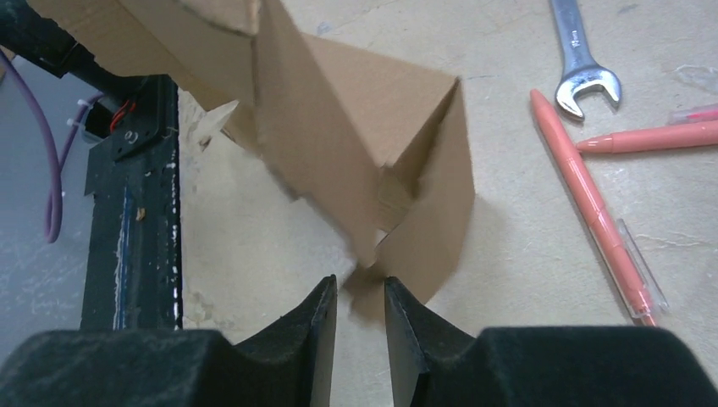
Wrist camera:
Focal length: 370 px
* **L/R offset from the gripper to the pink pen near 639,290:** right 13cm
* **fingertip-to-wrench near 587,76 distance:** 18cm
